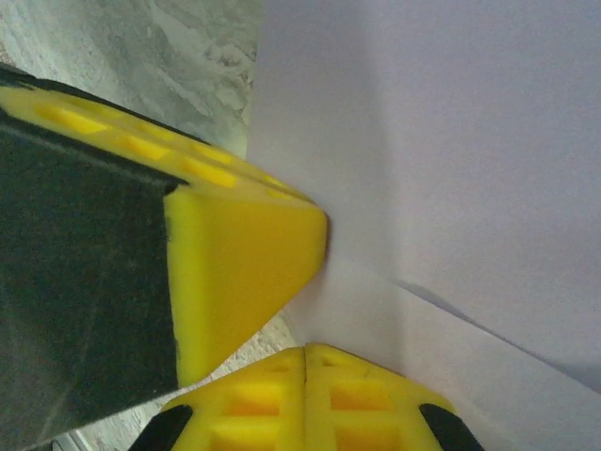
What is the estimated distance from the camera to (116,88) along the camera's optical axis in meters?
0.126

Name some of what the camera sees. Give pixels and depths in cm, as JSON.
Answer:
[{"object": "paper", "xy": [452, 169], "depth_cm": 6.6}]

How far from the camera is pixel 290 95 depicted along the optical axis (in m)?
0.083

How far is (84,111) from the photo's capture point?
0.228 feet

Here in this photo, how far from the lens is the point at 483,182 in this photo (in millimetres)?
63

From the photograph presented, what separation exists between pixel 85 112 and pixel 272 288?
0.160ft

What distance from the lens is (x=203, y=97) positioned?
3.97 inches

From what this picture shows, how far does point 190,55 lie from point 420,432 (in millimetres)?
103

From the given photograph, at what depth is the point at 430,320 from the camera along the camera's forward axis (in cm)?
7.4

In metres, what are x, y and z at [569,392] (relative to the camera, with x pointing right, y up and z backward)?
(0.046, -0.028, -0.062)

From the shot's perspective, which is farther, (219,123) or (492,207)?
(219,123)

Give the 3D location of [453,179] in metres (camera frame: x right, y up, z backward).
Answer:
(0.028, 0.008, -0.066)

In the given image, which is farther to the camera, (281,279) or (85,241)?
(281,279)

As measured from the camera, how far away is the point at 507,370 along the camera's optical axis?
0.067 metres

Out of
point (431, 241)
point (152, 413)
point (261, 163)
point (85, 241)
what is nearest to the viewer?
point (85, 241)

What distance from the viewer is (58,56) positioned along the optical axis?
14.6 centimetres

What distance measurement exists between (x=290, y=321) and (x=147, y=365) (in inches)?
1.78
